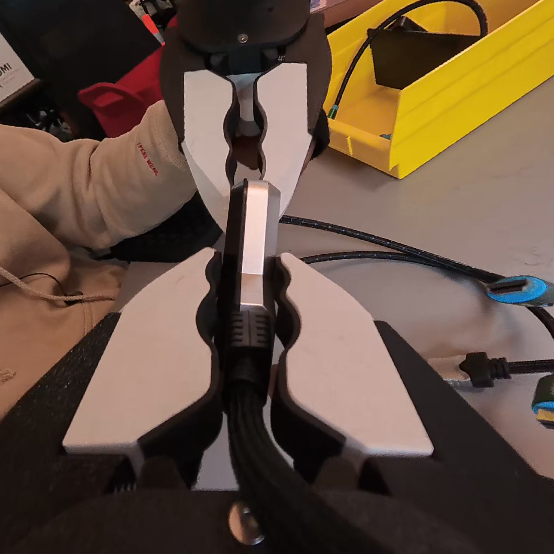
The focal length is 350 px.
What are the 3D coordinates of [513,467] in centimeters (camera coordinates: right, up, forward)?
(4.1, -3.3, 6.4)

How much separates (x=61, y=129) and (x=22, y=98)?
11.169ft

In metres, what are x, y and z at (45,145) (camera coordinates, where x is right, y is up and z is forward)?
(-0.289, 0.164, 0.406)

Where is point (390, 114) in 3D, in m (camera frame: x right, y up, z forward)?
(0.148, 0.220, 0.480)

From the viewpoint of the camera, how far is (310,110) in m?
0.179

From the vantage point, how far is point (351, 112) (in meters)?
0.514

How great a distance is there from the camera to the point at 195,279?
10.6 cm

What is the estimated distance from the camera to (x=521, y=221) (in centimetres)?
31.7

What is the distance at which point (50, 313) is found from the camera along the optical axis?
0.374 meters

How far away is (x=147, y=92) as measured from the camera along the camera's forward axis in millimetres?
783

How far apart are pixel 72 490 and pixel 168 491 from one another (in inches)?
0.66

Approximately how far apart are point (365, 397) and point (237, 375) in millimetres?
36

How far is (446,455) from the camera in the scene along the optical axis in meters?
0.065

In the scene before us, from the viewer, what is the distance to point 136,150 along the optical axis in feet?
1.185

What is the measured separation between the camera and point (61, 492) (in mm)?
53
